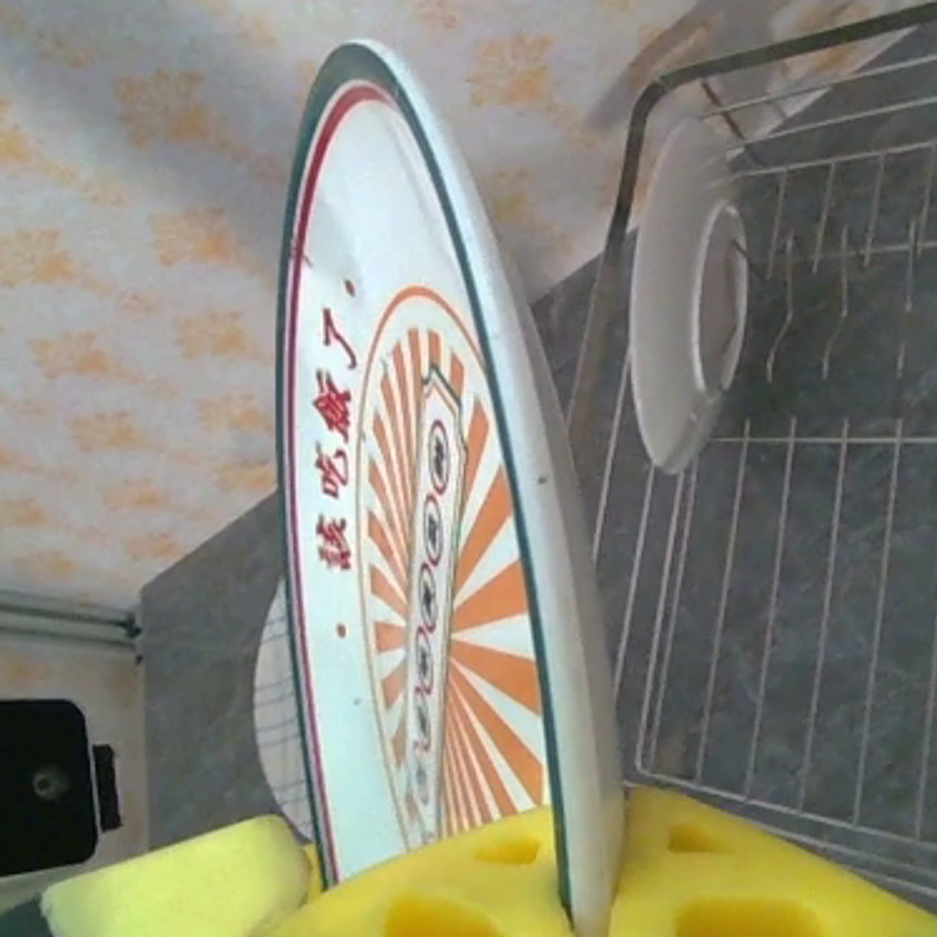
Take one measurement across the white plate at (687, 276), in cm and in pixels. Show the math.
Actual size ≈ 16.9 cm
Edge pixels: (687, 119), (687, 464)
Size in pixels = 464 - 119 = 345 px
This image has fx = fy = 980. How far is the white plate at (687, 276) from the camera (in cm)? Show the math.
Depth = focal length × actual size / size in pixels = 980 × 16.9 / 345 = 48.0 cm
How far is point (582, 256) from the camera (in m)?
0.699
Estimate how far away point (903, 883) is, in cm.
47.4
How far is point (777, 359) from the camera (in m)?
0.587
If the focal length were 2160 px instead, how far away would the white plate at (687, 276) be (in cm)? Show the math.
Depth = focal length × actual size / size in pixels = 2160 × 16.9 / 345 = 105.8 cm
